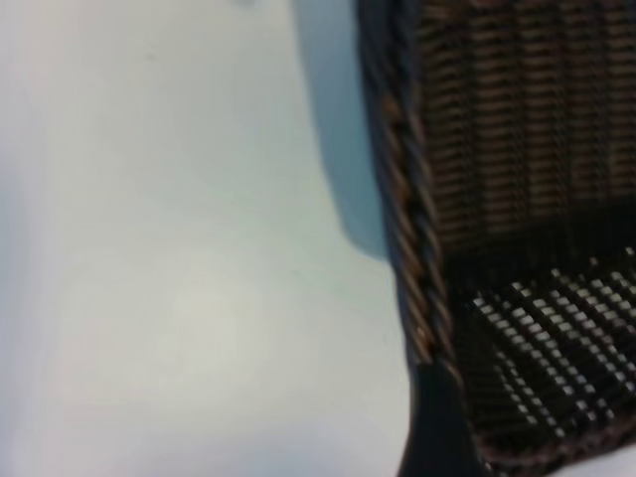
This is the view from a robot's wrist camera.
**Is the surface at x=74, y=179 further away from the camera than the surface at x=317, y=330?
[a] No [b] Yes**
a

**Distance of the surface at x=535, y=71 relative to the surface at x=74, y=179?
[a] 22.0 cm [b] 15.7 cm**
a

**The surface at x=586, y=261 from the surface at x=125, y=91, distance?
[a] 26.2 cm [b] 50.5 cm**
a

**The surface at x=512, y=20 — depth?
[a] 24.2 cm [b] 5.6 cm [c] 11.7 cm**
a

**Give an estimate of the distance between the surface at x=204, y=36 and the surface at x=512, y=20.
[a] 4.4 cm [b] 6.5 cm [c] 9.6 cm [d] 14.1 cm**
d

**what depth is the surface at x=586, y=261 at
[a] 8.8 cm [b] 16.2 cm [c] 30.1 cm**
c

